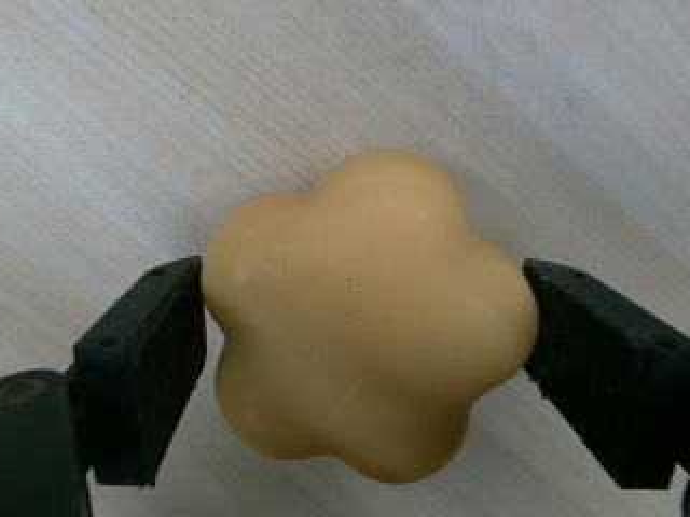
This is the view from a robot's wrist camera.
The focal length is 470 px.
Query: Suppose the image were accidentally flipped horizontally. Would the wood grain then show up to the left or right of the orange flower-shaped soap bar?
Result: Right.
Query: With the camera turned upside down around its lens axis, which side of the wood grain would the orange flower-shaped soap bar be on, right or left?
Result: Left.
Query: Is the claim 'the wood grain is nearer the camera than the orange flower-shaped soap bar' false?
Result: Yes.
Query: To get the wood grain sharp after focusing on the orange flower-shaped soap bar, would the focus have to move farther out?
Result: Yes.
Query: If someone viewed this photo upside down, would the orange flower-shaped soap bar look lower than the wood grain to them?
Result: No.
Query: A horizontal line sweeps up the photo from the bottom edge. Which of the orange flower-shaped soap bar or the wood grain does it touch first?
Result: The orange flower-shaped soap bar.
